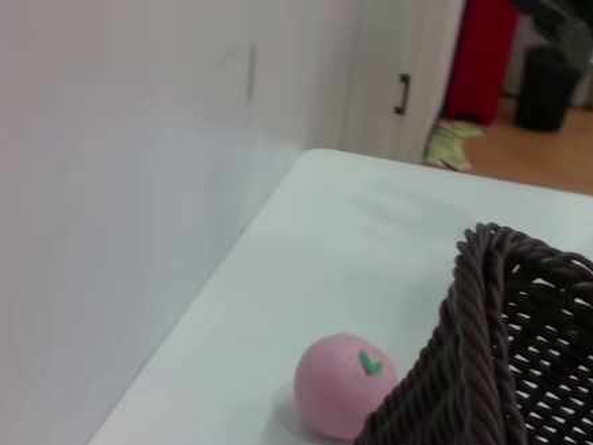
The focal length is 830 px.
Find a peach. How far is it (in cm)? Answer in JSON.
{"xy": [340, 387], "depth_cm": 53.1}
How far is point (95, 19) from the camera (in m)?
0.432
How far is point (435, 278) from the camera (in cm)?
76.1
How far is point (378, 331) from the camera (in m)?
0.680
